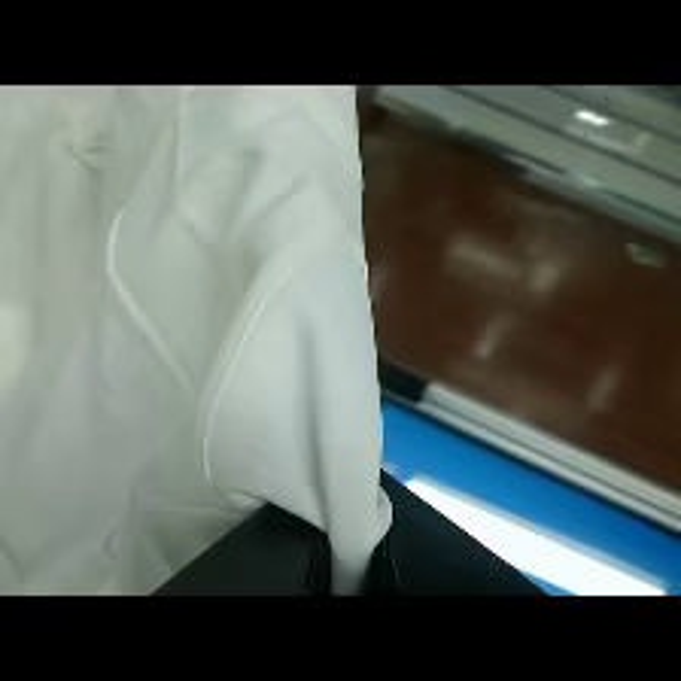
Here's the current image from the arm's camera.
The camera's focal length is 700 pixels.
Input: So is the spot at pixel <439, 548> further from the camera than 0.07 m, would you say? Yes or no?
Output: yes
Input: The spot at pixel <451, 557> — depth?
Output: Looks like 12.0 cm.
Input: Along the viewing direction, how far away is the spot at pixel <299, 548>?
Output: Looks like 12.8 cm.
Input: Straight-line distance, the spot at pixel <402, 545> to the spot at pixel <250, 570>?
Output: ~3.2 cm
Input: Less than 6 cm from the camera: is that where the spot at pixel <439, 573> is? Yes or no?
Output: no
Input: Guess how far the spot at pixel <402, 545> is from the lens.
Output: Roughly 13.1 cm from the viewpoint.
